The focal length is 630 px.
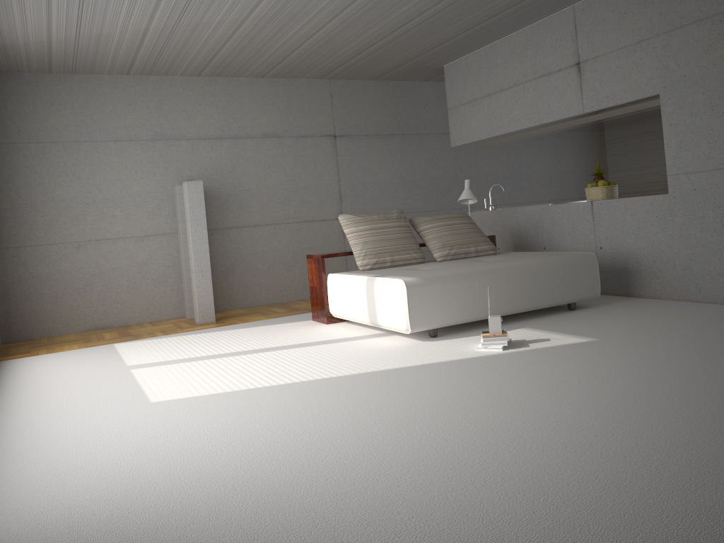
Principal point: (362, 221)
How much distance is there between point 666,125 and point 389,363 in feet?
11.8

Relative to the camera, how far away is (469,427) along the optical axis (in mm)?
2946

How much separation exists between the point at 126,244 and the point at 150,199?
646 mm

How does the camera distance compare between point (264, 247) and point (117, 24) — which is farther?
point (264, 247)

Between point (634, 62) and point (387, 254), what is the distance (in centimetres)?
307

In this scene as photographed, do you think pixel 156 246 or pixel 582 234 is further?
pixel 156 246

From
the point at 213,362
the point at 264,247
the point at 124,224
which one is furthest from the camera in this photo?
the point at 264,247

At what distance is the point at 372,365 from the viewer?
438 centimetres

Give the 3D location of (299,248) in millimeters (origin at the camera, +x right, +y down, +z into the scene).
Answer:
(-886, 383, 8854)

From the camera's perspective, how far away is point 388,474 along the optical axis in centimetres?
249

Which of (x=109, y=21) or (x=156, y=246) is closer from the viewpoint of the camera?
(x=109, y=21)

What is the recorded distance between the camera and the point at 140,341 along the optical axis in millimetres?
6442

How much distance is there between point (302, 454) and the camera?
280cm

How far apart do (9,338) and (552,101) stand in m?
6.82

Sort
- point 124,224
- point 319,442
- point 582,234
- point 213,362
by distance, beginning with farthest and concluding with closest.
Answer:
point 124,224
point 582,234
point 213,362
point 319,442

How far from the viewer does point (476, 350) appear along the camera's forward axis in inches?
180

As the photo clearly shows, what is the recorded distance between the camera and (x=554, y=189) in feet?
36.1

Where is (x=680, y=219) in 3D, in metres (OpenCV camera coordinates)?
(2.97, -0.02, 5.82)

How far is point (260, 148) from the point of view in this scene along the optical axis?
28.4 feet

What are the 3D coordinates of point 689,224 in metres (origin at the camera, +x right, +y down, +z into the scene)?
(3.01, 0.03, 5.74)

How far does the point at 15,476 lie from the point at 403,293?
2945 mm

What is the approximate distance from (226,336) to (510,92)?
177 inches

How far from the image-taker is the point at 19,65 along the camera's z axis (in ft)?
23.3
